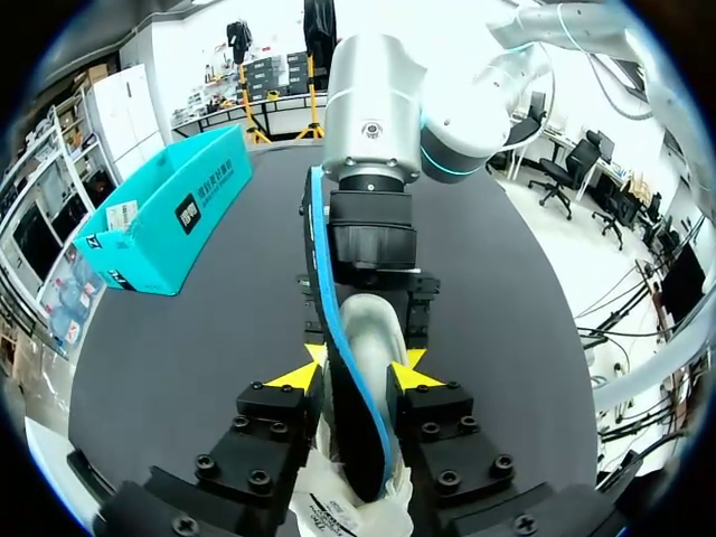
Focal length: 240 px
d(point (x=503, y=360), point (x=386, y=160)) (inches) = 11.0
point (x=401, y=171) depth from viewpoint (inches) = 7.4
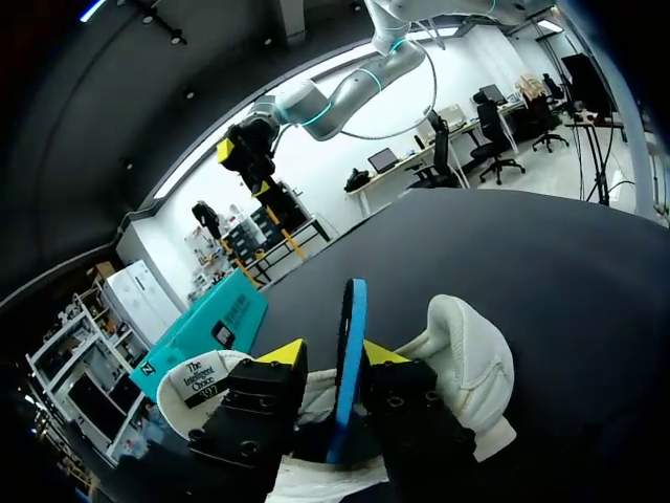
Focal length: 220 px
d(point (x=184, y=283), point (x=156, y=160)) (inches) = 80.7
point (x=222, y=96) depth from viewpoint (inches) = 87.9
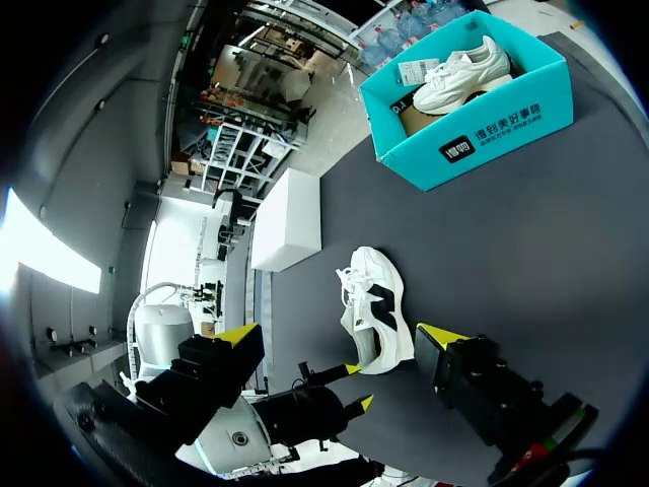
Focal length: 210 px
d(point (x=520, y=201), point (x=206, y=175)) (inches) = 198.7
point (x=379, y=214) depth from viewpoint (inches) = 21.2
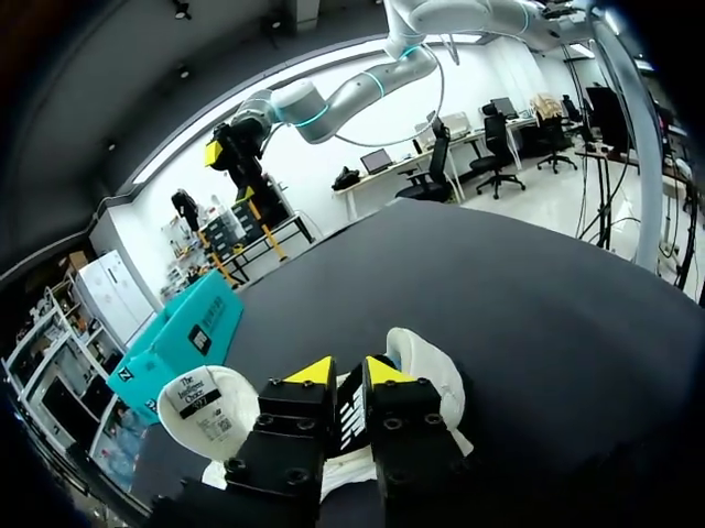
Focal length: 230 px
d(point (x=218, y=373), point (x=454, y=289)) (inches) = 12.2
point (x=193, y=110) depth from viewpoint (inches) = 77.6
